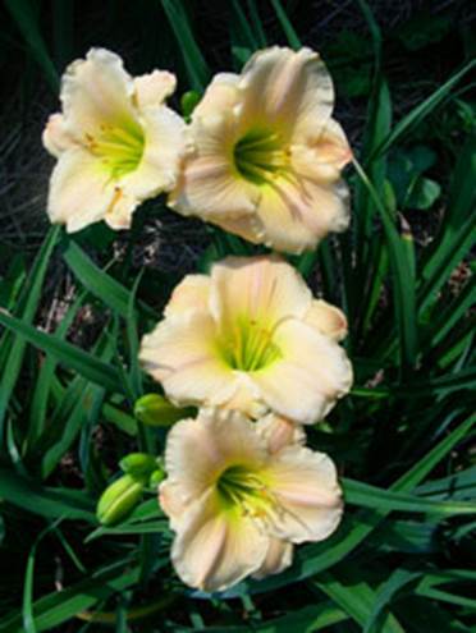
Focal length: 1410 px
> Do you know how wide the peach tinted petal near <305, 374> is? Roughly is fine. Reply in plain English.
Width-wise, the peach tinted petal near <305, 374> comes in at 2 inches.
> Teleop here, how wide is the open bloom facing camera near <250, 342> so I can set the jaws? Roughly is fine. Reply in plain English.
The breadth of the open bloom facing camera near <250, 342> is about 4 inches.
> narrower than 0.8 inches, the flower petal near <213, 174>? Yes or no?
no
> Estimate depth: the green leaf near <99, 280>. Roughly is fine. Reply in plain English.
Along the camera's viewing axis, the green leaf near <99, 280> is 33 inches out.
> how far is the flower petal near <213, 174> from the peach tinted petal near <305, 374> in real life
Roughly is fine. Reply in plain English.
As the crow flies, the peach tinted petal near <305, 374> to the flower petal near <213, 174> is 5 inches.
